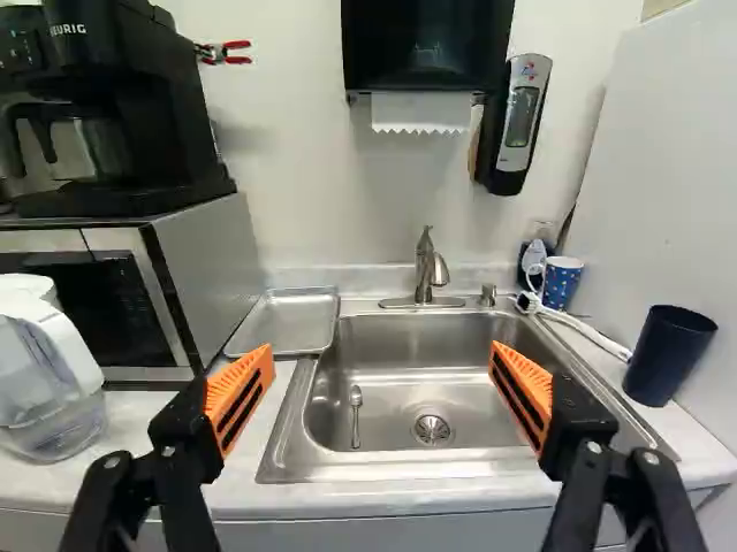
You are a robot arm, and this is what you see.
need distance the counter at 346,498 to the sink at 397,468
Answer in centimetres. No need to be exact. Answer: 8
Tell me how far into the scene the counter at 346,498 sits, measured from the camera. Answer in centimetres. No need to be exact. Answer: 37
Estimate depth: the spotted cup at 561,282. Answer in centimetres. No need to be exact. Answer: 73
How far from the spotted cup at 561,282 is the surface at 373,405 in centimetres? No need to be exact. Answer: 60
